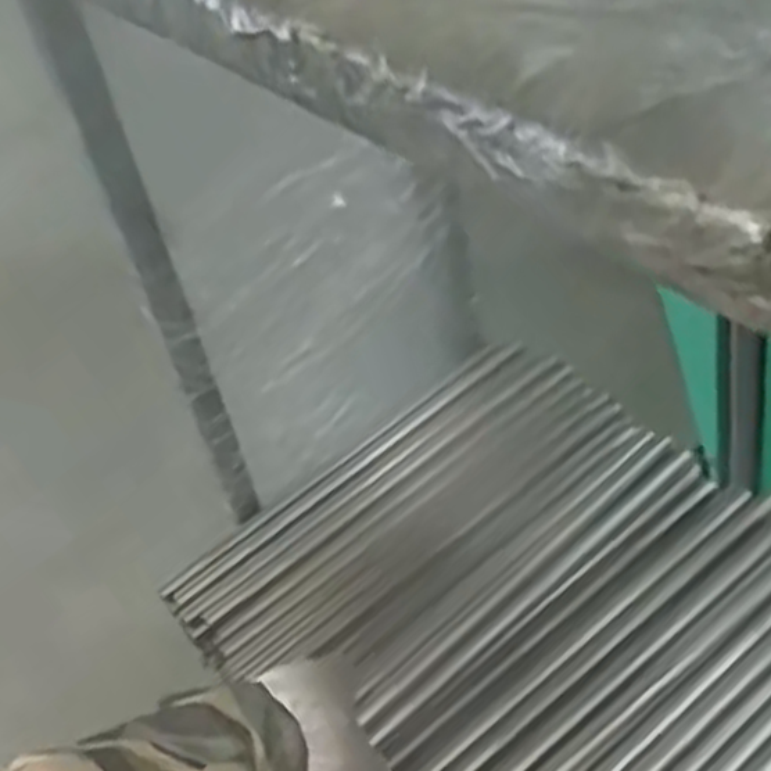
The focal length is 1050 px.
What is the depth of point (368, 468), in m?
0.836
